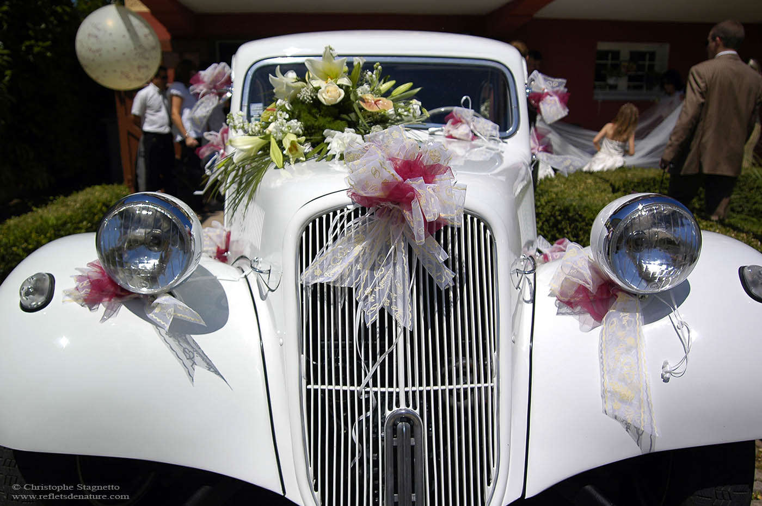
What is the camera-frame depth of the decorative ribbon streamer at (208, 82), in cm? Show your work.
Edges: (190, 81), (231, 81)
True size across the view ≈ 23.7 cm
Size in pixels = 231 - 190 = 41 px
Focal length ≈ 600 px
Depth = focal length * true size / size in pixels = 600 * 23.7 / 41 = 346.8 cm
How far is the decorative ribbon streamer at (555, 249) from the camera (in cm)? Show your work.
Edges: (536, 244), (572, 244)
True size across the view ≈ 16.2 cm
Size in pixels = 572 - 536 = 36 px
Depth = focal length * true size / size in pixels = 600 * 16.2 / 36 = 270.0 cm
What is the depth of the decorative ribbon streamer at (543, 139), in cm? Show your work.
Edges: (534, 126), (534, 154)
True size across the view ≈ 18.2 cm
Size in pixels = 154 - 126 = 28 px
Depth = focal length * true size / size in pixels = 600 * 18.2 / 28 = 390.0 cm
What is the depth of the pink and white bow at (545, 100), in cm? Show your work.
Edges: (547, 76), (547, 124)
True size across the view ≈ 27.1 cm
Size in pixels = 124 - 76 = 48 px
Depth = focal length * true size / size in pixels = 600 * 27.1 / 48 = 338.8 cm
